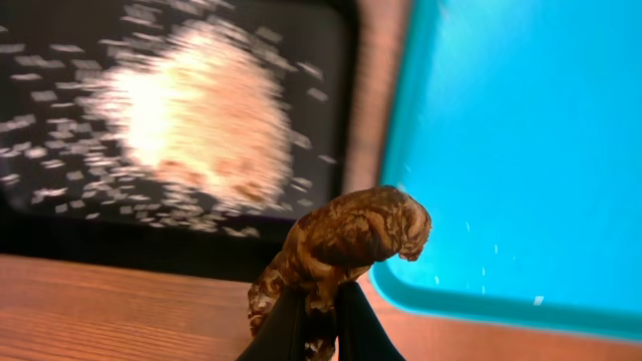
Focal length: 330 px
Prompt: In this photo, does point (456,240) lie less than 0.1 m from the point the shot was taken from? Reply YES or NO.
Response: NO

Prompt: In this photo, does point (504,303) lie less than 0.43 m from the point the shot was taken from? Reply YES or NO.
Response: YES

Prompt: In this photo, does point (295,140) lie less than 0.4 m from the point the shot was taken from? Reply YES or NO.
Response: YES

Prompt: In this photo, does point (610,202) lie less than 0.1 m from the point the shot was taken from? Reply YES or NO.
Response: NO

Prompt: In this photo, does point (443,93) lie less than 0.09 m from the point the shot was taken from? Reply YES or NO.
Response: NO

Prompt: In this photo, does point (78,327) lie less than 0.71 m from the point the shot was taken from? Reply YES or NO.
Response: YES

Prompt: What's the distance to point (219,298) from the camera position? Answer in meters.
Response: 0.284 m

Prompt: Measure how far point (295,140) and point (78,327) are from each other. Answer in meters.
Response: 0.288 m

